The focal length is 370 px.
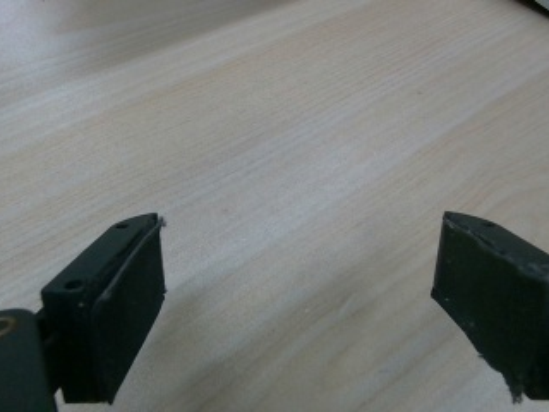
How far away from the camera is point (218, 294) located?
0.120 m

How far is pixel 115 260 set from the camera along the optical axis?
73 mm

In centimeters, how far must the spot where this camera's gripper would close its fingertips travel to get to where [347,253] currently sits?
2.8

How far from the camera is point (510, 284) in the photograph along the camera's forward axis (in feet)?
0.219

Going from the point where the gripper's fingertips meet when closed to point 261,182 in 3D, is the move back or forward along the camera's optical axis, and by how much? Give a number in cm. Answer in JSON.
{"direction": "forward", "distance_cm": 2.9}

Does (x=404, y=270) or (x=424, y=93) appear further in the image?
(x=424, y=93)

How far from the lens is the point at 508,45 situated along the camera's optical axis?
20.2 cm

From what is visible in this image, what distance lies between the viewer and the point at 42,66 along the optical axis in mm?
152

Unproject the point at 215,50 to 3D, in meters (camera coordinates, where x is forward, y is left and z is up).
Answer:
(0.169, 0.027, 0.071)

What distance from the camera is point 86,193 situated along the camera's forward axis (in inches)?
5.11

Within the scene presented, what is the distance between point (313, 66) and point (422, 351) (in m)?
0.128

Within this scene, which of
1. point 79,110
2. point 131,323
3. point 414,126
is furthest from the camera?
point 414,126

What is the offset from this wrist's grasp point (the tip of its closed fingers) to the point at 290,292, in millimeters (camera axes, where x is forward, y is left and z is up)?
(11, 4, -22)

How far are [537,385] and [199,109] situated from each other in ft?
0.450

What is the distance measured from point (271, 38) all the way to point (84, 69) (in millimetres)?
85

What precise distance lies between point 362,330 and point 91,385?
0.084 meters

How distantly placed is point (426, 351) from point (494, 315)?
5.6 centimetres

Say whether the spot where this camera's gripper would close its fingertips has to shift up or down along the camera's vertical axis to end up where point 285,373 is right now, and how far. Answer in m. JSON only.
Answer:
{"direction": "down", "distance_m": 0.044}

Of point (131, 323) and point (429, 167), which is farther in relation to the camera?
point (429, 167)

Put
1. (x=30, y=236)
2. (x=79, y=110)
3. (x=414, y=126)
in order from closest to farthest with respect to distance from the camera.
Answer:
(x=30, y=236), (x=79, y=110), (x=414, y=126)

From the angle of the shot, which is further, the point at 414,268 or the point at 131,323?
the point at 414,268

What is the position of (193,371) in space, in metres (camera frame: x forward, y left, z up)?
(0.109, 0.024, -0.049)

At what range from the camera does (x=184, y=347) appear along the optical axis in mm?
112

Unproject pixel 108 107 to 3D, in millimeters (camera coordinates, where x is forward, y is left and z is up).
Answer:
(148, 67, 40)

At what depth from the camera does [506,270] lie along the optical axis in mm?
68

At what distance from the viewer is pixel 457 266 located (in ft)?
0.271

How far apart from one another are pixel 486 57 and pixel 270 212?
0.149 meters
